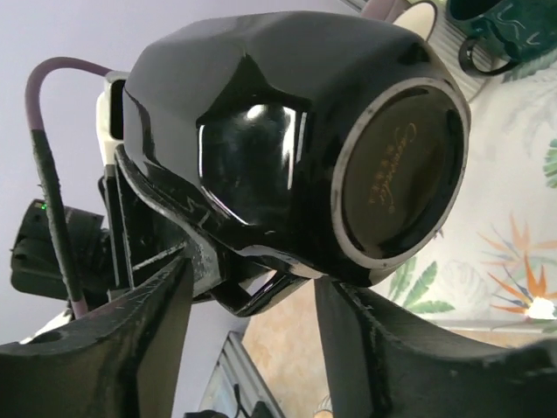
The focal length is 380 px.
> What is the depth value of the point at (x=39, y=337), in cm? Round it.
7 centimeters
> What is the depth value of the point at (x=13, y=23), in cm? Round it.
55 centimeters
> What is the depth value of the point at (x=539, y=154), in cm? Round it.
34 centimeters
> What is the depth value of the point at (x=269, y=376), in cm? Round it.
61 centimeters
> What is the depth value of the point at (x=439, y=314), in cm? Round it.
38 centimeters
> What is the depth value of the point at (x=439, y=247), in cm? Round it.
40 centimeters
